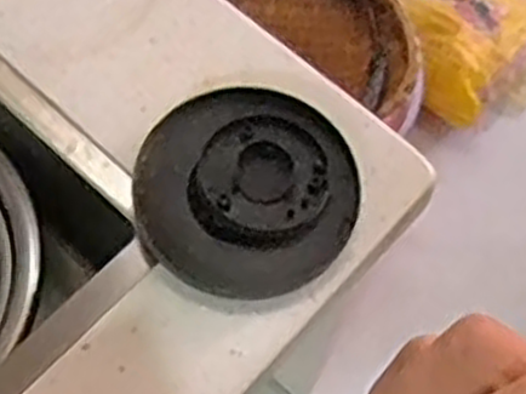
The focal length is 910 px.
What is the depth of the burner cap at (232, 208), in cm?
62.7
